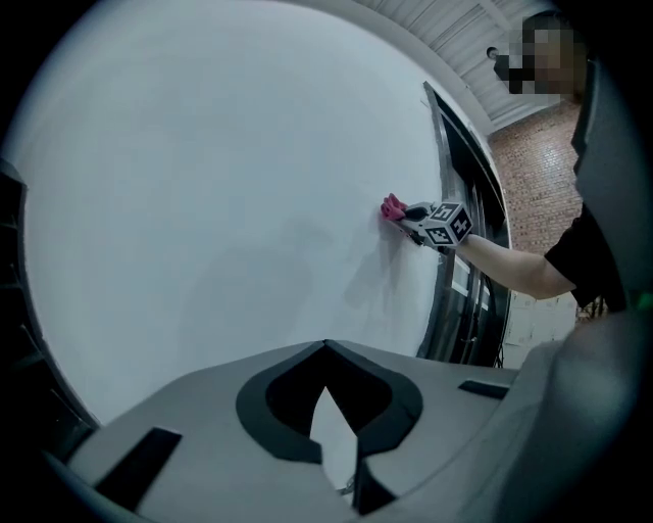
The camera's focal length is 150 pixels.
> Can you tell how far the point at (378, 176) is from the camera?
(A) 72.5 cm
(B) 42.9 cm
B
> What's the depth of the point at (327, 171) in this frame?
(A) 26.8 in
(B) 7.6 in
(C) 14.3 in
C
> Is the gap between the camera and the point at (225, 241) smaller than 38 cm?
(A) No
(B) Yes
B
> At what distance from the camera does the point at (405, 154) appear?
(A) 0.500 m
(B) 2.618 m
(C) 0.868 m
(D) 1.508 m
A
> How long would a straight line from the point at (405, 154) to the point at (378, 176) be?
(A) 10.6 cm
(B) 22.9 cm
B
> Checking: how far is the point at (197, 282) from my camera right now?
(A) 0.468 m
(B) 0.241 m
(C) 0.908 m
B
